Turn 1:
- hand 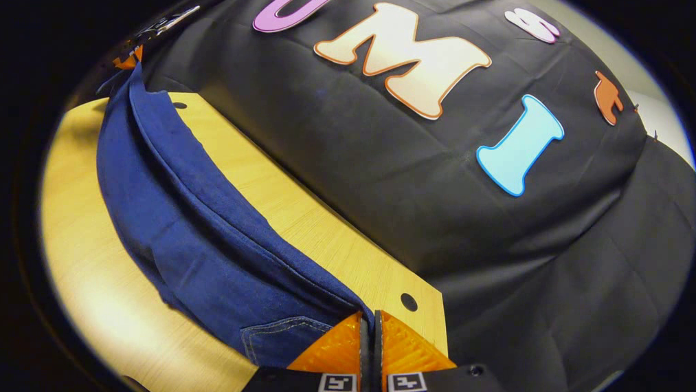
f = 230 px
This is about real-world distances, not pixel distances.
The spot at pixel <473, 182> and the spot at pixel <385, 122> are 24.1 cm apart.
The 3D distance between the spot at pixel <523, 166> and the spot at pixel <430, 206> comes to 26.1 cm.
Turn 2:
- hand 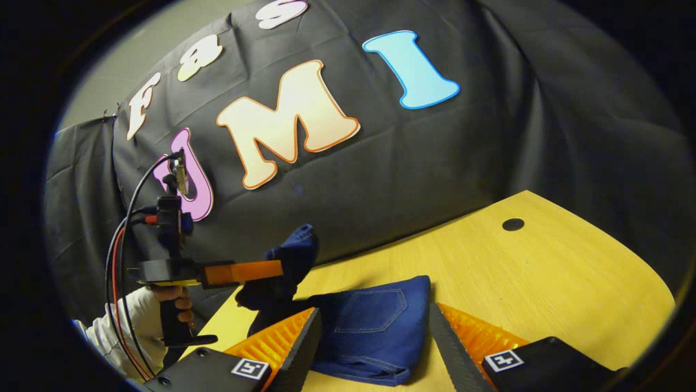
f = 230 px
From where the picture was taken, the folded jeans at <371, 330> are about 27.8 cm away.
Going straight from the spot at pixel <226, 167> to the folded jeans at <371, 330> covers 60.2 cm.
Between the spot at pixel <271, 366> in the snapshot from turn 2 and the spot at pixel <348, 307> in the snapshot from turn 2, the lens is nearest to the spot at pixel <271, 366> in the snapshot from turn 2.
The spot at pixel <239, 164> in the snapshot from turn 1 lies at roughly 46.0 cm from the camera.
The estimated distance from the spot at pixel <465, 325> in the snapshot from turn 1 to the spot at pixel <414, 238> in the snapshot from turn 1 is 44.2 cm.
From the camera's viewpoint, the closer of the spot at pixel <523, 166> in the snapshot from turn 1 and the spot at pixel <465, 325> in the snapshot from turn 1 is the spot at pixel <523, 166> in the snapshot from turn 1.
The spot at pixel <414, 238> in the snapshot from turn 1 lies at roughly 51.7 cm from the camera.
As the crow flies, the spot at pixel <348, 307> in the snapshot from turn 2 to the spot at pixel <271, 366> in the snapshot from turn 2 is 33.7 cm.
